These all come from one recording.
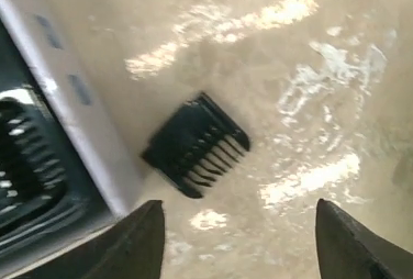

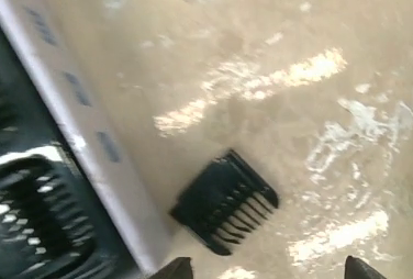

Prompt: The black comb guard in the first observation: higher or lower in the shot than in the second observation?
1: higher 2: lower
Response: 1

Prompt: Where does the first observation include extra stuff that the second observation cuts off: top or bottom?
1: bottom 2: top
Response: 1

